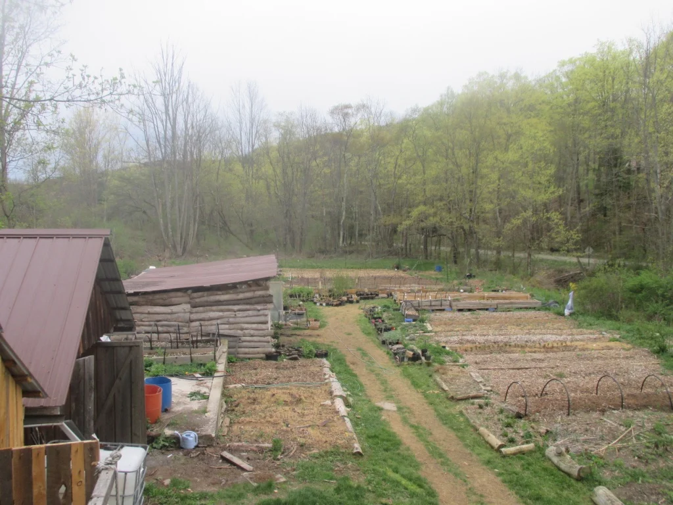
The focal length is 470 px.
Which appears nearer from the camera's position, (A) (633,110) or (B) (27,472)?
(B) (27,472)

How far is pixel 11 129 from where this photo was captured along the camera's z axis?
10.4 meters

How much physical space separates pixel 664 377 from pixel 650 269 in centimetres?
1207

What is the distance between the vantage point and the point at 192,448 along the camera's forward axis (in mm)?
6941

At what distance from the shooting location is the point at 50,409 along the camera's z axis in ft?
13.8

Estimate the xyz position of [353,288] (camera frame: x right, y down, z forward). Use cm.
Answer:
(97, 203, 2597)

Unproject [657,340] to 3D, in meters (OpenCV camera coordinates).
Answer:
(9.98, 2.75, 14.48)

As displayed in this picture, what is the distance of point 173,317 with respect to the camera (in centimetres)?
1336

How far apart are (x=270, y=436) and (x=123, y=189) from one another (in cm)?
4155

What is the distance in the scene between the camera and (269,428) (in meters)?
8.05

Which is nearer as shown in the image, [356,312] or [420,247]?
[356,312]

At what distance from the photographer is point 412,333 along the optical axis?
55.2ft

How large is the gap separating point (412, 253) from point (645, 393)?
3723 centimetres

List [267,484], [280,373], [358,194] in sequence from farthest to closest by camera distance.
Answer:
[358,194] > [280,373] > [267,484]

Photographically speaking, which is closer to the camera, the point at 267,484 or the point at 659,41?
the point at 267,484

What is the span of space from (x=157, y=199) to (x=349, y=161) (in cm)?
1800

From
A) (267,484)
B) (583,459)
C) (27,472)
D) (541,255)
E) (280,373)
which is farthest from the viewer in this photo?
(541,255)

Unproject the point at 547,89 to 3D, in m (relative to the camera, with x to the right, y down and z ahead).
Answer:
(16.56, -12.75, 36.50)

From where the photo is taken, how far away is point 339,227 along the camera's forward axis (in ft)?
162

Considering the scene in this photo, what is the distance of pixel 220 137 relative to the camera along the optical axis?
1994 inches

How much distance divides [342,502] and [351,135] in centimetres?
4224

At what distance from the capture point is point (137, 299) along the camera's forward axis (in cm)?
1327

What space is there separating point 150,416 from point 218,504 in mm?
2636
